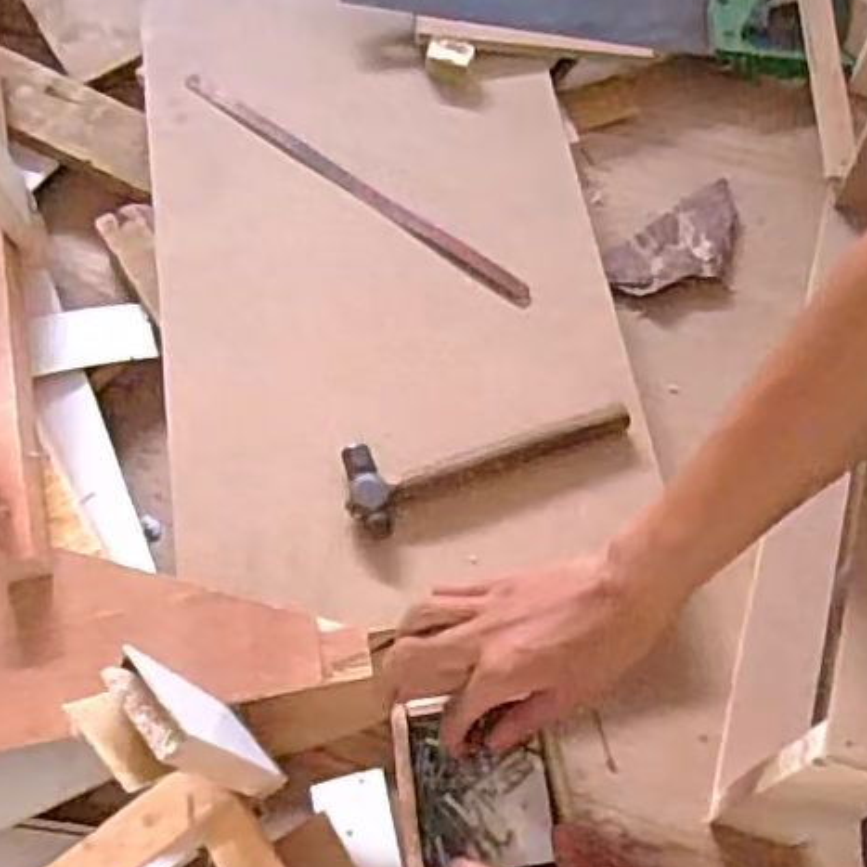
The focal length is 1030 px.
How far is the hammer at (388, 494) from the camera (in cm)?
65.5
